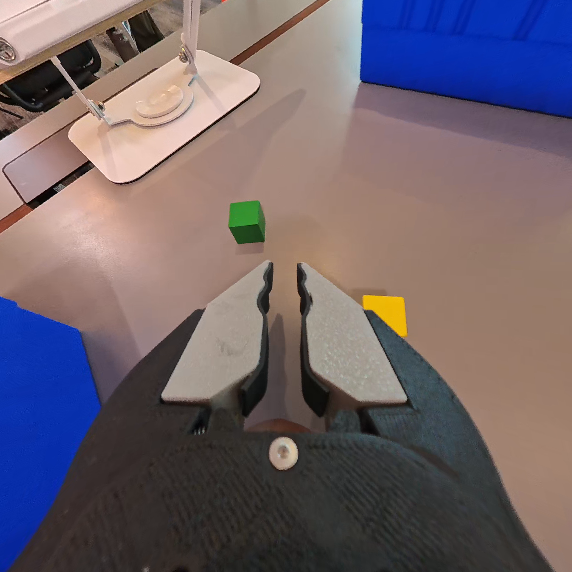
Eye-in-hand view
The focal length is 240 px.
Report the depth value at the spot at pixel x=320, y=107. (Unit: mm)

About 276 mm from the camera.

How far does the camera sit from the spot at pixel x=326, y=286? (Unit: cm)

Roughly 10.9 cm from the viewpoint.

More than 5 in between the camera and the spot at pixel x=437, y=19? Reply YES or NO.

YES

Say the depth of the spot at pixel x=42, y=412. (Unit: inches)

5.1 in or so.

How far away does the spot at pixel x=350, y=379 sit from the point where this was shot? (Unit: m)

Around 0.069 m.

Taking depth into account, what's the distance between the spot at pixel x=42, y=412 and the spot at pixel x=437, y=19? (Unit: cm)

My estimate is 40.6 cm.

